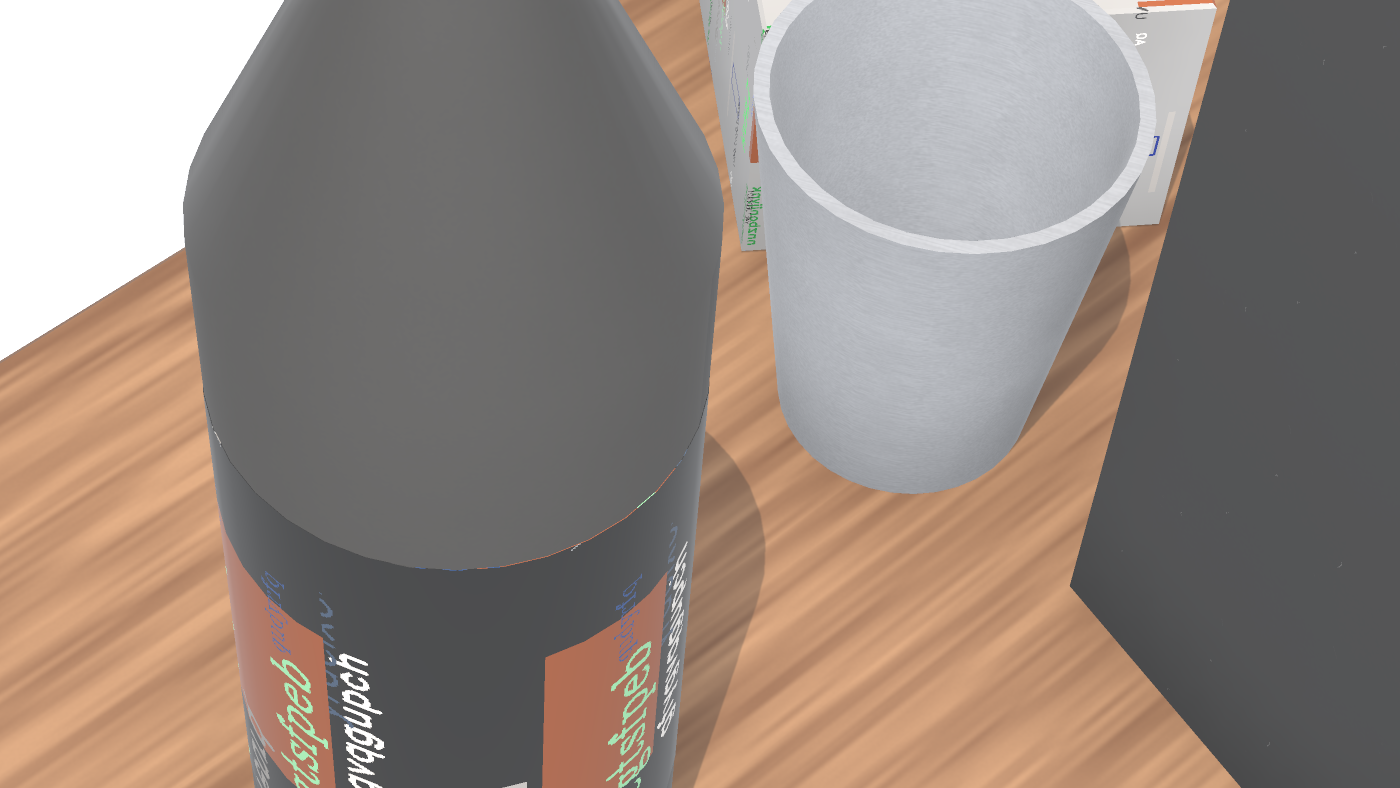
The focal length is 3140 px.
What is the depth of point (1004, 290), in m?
0.575
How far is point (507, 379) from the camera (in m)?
0.417
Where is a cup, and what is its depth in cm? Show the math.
Position in the image: (939, 159)
Endpoints: (766, 247), (1106, 247)
Size in the image = 1106 - 766 = 340 px
Real size: about 6.5 cm
Distance = focal length * real size / size in the image = 3140 * 6.5 / 340 = 60.0 cm
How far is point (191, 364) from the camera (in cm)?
65.3
